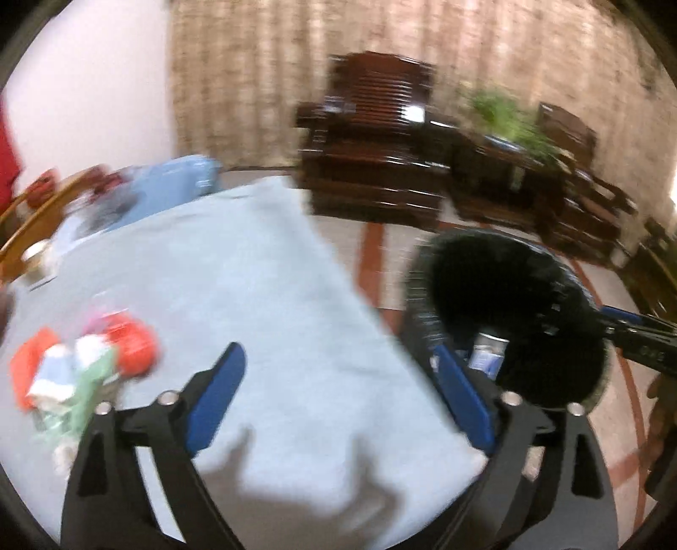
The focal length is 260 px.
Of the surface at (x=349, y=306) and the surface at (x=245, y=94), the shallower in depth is the surface at (x=349, y=306).
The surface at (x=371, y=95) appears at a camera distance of 1.45 m.
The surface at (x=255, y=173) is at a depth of 2.01 m.
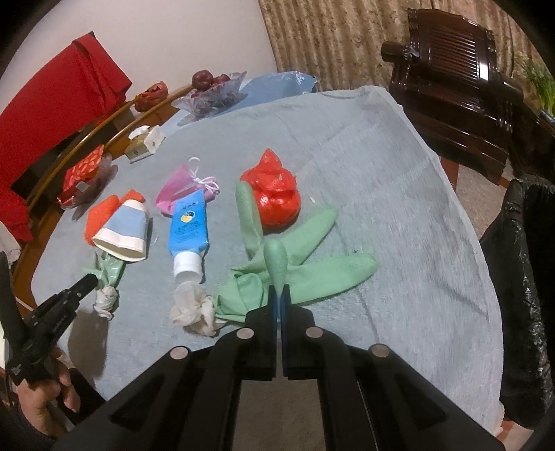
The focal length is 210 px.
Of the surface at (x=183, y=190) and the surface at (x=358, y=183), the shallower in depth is the surface at (x=358, y=183).
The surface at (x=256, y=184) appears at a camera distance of 0.19 m.
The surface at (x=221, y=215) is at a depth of 0.25 m.
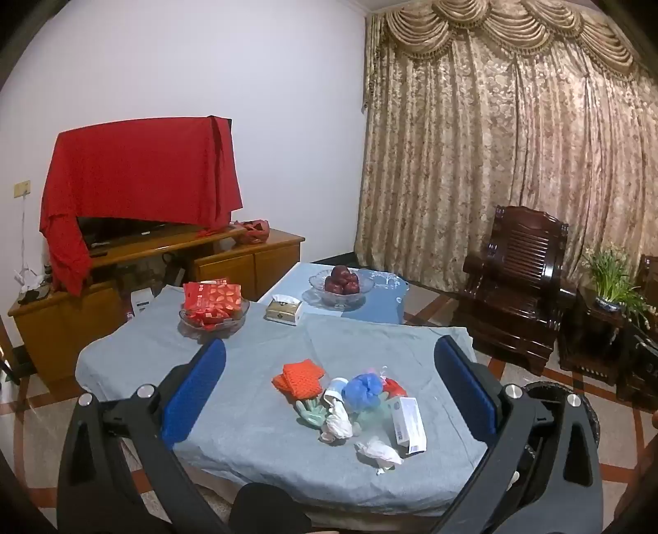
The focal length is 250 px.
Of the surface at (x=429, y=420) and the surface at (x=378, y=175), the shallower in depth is the surface at (x=429, y=420).
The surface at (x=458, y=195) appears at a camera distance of 2.19 m.
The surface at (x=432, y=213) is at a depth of 2.42 m.
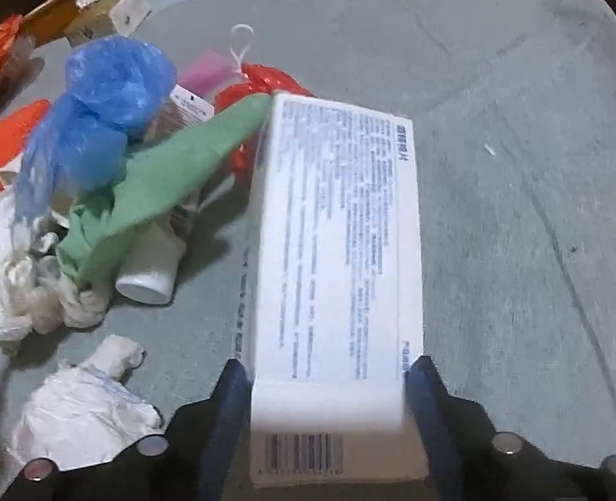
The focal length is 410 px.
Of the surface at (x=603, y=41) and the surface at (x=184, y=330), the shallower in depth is the surface at (x=184, y=330).
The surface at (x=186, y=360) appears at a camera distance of 0.17 m.
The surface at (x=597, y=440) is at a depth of 0.11 m.
